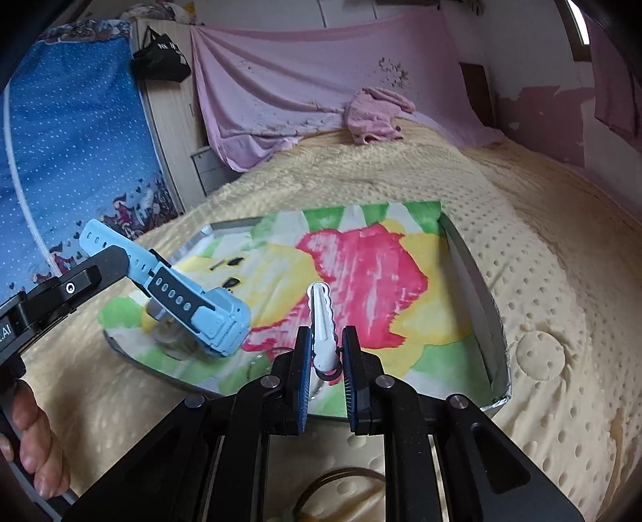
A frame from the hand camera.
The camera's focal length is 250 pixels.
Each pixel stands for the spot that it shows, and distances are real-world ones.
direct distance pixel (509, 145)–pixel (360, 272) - 121.0 cm
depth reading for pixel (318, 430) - 12.7 cm
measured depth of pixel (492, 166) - 68.3 cm
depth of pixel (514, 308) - 17.2 cm
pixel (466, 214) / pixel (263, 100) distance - 138.7 cm
